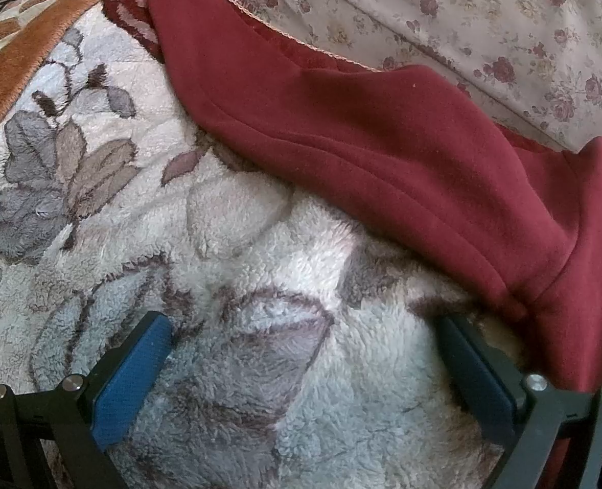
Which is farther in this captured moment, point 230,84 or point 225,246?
point 230,84

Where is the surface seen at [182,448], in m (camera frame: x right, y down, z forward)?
(-0.034, 0.059, 0.072)

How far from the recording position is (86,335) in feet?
0.343

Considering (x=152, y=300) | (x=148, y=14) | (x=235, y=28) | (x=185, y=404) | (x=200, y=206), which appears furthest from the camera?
(x=235, y=28)

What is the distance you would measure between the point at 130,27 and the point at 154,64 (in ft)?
0.151

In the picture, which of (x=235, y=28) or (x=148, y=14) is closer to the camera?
(x=148, y=14)

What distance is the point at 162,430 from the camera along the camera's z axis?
2.96 inches

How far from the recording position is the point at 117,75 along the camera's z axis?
0.190m

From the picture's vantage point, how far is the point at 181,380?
0.089 meters

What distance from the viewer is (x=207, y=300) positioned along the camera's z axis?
11.4 cm

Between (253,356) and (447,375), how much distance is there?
6.7 cm

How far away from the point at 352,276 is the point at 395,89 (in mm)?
108

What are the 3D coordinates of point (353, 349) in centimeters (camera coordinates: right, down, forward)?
(1.8, 3.6, 10.3)

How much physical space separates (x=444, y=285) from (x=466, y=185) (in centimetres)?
4.2

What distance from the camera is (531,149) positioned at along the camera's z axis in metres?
0.221

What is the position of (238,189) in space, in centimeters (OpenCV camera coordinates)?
(-3.3, -2.9, 16.0)

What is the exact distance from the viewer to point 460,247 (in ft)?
0.349

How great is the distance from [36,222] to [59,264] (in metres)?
0.056

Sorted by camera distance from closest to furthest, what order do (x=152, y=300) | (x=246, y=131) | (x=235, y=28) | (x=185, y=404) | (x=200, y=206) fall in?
(x=185, y=404), (x=152, y=300), (x=200, y=206), (x=246, y=131), (x=235, y=28)

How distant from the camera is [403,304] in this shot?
0.113 meters

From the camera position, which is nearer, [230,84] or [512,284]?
[512,284]

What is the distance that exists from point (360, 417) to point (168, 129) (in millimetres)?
223

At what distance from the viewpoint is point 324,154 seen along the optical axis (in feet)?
0.461
